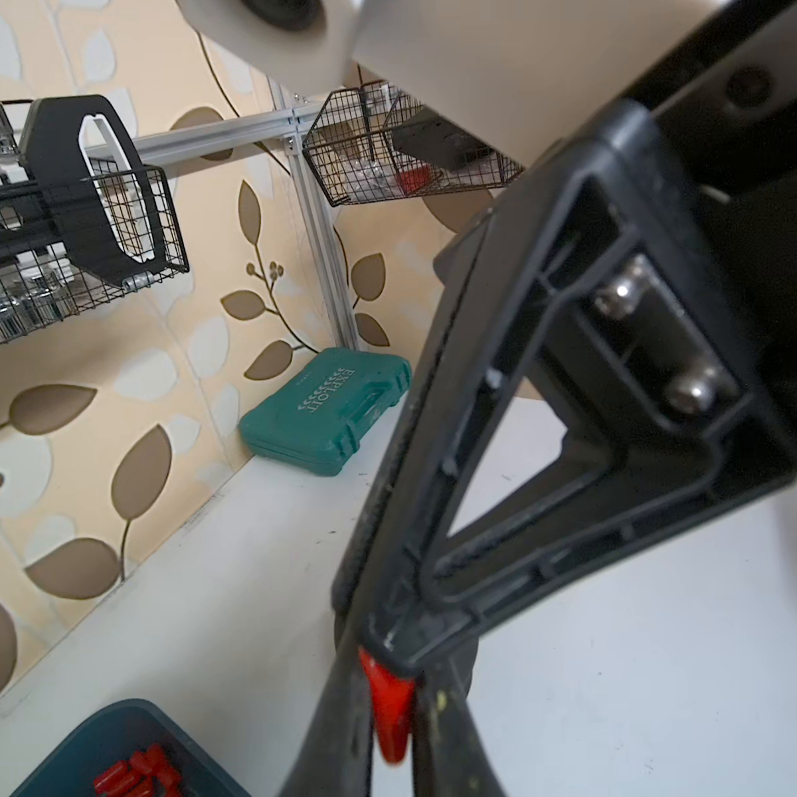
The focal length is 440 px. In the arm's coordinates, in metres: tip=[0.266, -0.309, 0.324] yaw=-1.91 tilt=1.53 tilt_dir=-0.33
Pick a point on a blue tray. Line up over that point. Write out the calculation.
Blue tray: pixel (127, 726)
Where the gripper would land: (395, 647)
Error right in the picture ≈ -0.272 m
Error up in the picture ≈ 0.134 m (as if seen from straight overhead; perspective puts the point's pixel below the landing spot)
Picture right, in the arm's axes = (cos(yaw), sin(yaw)) = (cos(-1.91), sin(-1.91)) = (-0.333, -0.943)
Picture up, in the arm's axes = (-sin(yaw), cos(yaw)) = (0.943, -0.333)
Move = error right · picture right + error up · picture up = -0.272 · (-0.333, -0.943) + 0.134 · (0.943, -0.333) = (0.217, 0.212) m
New position = tip + move = (0.266, -0.309) + (0.217, 0.212) = (0.483, -0.097) m
Distance to move = √(0.217² + 0.212²) = 0.303 m
Lined up already (within 0.02 m)? 0.303 ≥ 0.02, so no
